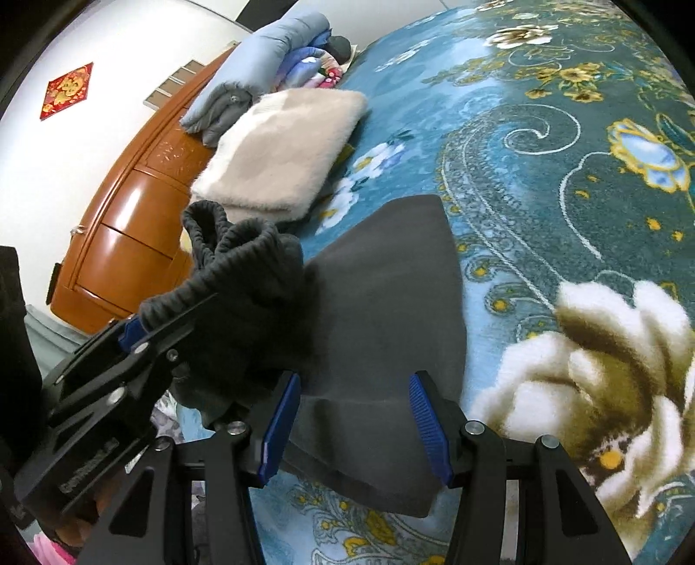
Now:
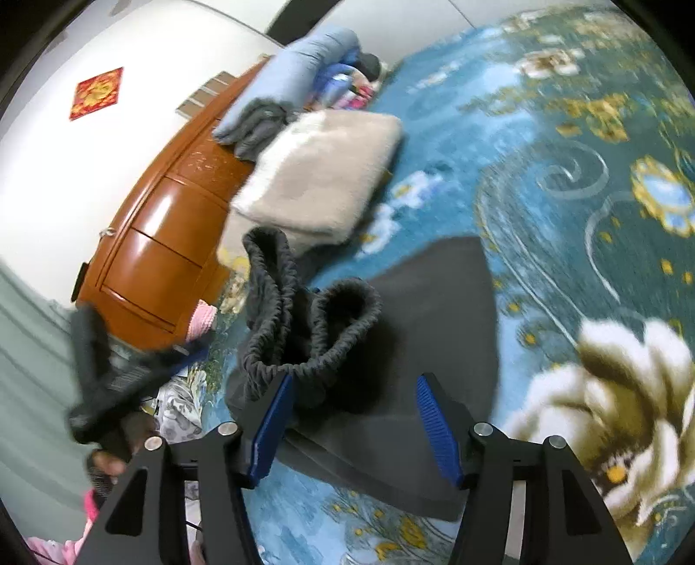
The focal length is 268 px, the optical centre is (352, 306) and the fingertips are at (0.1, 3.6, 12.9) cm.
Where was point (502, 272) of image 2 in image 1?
[466, 235]
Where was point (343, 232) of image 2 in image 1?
[301, 207]
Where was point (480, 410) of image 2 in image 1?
[449, 390]
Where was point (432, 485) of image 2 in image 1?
[406, 480]
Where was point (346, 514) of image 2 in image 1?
[311, 506]
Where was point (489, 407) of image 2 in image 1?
[460, 386]
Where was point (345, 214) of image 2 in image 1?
[303, 189]
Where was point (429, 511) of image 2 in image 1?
[407, 510]
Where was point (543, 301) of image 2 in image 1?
[514, 263]
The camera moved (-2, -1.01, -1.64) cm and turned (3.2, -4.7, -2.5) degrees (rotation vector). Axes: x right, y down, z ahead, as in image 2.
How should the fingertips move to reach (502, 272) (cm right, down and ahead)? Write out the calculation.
Match in image 1: (466, 235)
Lens distortion: too large to triangulate
Estimated depth: about 18.1 cm
Right of the camera: about 11.5 cm
Down from the camera: about -2.6 cm
From the fingertips = (right, down, depth) - fingertips = (11.5, -2.6, 18.1) - (0.1, 3.6, 12.9) = (11.4, -6.2, 5.2) cm
Between the fingers? no
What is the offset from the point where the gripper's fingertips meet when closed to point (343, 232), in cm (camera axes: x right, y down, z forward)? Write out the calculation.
Match in image 1: (301, 207)
Lens distortion: too large to triangulate
Estimated depth: about 33.8 cm
Right of the camera: about -1.2 cm
Down from the camera: about -9.6 cm
From the fingertips = (right, down, depth) - fingertips = (-1.2, -9.6, 33.8) - (0.1, 3.6, 12.9) = (-1.3, -13.2, 20.9) cm
Between the fingers? no
